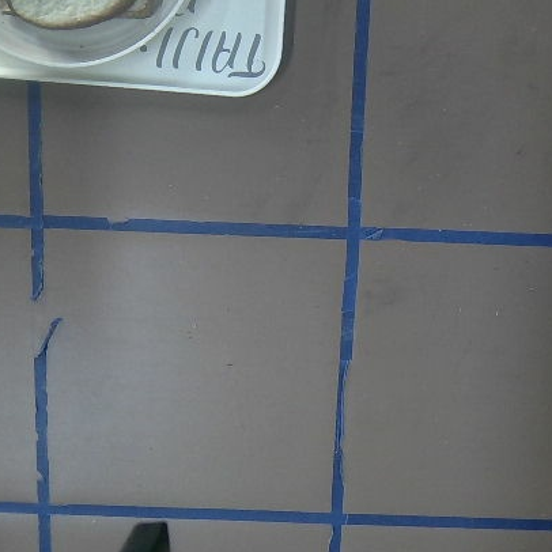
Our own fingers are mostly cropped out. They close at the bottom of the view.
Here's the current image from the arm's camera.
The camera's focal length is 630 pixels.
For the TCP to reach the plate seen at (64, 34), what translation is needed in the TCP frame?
Left: 19.3 centimeters / up: 22.0 centimeters / forward: 32.5 centimeters

